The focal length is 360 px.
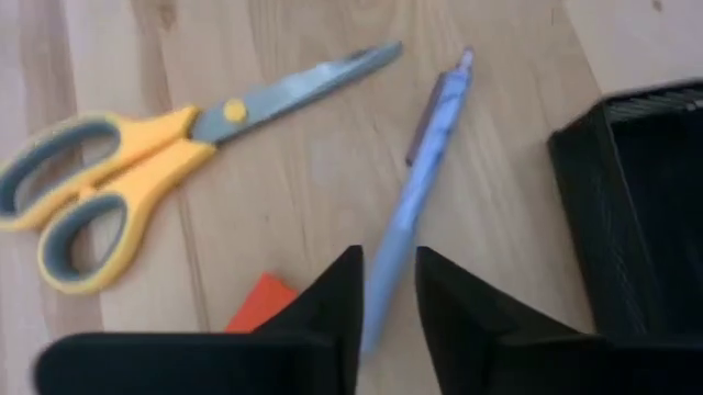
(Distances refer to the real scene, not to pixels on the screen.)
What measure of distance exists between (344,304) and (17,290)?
172 millimetres

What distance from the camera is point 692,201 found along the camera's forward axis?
13.5 cm

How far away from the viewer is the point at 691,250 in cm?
13.3

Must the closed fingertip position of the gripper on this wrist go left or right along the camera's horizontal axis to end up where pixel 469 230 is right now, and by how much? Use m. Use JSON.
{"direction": "right", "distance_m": 0.036}

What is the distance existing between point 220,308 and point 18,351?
91mm

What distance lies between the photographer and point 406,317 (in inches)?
5.49

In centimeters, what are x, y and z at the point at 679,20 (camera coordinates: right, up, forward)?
(13.9, 7.6, 15.0)

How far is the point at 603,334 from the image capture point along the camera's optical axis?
13.0cm

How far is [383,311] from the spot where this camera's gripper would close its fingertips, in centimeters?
4.0

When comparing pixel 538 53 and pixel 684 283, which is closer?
pixel 684 283

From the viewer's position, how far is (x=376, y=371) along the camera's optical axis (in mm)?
137

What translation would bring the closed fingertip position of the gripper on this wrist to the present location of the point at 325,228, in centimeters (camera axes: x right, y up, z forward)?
(-2.2, 0.6, 3.9)

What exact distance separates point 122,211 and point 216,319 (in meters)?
0.061

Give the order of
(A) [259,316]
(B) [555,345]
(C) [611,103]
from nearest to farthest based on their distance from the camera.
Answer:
(B) [555,345]
(C) [611,103]
(A) [259,316]

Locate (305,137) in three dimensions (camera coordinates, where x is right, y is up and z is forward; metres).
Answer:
(-0.021, 0.027, 0.155)

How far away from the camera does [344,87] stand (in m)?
0.158

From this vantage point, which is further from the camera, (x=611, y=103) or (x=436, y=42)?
(x=436, y=42)

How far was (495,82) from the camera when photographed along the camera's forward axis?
0.152 m

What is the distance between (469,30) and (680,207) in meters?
0.111

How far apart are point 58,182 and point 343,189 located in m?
0.123

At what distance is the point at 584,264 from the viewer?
5.30 inches

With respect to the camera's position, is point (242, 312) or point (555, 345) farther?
point (242, 312)

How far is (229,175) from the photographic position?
15.5 centimetres

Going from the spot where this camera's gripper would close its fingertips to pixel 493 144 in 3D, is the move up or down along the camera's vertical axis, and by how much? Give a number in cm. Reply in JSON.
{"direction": "up", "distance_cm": 4.1}

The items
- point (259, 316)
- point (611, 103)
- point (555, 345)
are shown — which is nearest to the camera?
point (555, 345)

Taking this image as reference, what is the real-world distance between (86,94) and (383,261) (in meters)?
0.162

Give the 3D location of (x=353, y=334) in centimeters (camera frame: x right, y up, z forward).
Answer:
(0.0, -2.8, 7.3)
